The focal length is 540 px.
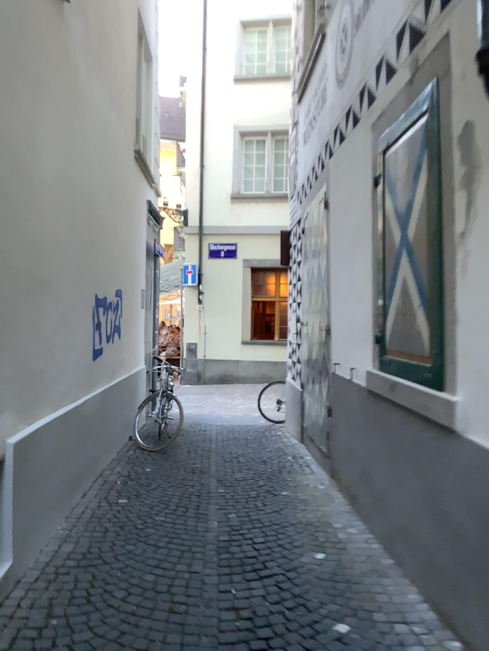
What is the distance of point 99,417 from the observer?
478 cm

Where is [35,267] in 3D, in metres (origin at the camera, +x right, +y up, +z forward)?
(-1.18, 0.29, 3.08)

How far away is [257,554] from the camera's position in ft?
10.7

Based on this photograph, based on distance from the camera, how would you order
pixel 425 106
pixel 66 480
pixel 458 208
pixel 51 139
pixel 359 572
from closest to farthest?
pixel 458 208
pixel 425 106
pixel 359 572
pixel 51 139
pixel 66 480

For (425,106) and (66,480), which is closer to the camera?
(425,106)

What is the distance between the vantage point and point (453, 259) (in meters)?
2.43

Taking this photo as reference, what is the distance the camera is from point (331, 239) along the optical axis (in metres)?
4.82

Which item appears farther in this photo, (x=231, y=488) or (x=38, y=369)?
(x=231, y=488)

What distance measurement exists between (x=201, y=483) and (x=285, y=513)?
3.18 feet

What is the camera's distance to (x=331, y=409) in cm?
489

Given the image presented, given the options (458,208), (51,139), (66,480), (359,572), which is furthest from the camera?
(66,480)

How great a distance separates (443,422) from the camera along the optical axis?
254 centimetres

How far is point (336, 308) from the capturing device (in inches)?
185

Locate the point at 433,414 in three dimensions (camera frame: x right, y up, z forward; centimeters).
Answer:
(93, -47, 265)

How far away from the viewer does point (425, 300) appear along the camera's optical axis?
2754 millimetres

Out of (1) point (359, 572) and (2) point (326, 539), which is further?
(2) point (326, 539)

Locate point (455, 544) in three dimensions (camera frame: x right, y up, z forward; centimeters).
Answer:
(92, -98, 235)

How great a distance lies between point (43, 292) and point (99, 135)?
2.11 meters

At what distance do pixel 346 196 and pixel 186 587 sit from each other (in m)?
3.00

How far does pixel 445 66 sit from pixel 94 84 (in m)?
3.12

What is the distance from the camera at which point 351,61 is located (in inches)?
160

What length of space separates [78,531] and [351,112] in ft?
11.5

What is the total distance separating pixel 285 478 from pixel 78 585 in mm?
2434
